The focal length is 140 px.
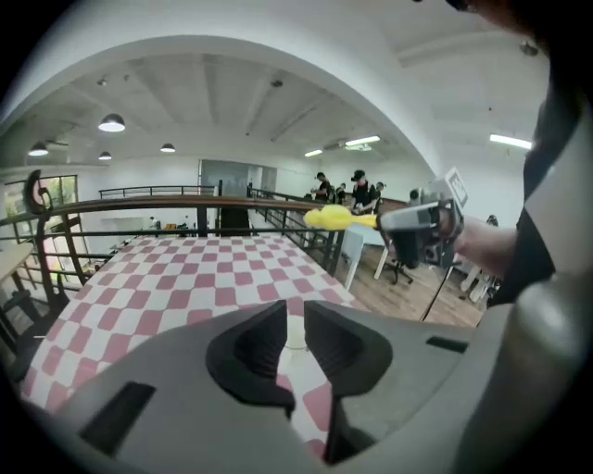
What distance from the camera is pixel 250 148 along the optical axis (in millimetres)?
4855

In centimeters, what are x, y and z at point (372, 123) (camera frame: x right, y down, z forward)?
(215.9, -304.3, 292.5)

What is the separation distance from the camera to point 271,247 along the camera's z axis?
79.0 centimetres

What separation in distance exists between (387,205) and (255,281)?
497.7 cm

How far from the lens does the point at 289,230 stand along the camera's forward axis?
1.124m

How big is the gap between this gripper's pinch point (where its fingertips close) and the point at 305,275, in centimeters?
47.4

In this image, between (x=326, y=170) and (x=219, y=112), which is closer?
(x=219, y=112)

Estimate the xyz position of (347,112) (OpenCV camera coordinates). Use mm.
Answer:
(1384, -3138, 2776)

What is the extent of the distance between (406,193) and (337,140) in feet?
9.620

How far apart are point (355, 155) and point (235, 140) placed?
4577 millimetres

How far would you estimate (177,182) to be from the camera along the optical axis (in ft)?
13.333

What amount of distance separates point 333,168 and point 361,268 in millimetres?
4936

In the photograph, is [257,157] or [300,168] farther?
[300,168]

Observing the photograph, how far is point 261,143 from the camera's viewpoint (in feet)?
16.480

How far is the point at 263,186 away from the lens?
18.985ft

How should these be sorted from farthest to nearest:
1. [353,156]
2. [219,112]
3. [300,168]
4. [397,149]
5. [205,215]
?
[300,168] > [353,156] > [397,149] > [219,112] > [205,215]

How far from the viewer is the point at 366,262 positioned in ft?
8.447

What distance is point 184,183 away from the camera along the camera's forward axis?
13.853 feet

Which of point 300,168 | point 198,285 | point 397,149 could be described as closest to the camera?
point 198,285

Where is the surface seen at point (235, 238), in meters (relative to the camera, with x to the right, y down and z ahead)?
(-0.360, 0.023, 0.834)

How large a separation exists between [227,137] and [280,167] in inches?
95.27

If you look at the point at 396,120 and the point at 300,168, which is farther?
the point at 300,168

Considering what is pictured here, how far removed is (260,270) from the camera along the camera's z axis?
555 mm

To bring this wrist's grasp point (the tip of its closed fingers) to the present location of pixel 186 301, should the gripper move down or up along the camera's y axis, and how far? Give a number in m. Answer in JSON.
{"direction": "down", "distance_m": 0.141}

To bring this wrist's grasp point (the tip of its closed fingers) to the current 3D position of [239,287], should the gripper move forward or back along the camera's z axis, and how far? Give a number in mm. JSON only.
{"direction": "forward", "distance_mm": 328}

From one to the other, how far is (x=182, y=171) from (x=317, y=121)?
15.996 ft

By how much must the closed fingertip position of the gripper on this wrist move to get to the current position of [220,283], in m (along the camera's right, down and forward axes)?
(-0.257, 0.115, 0.324)
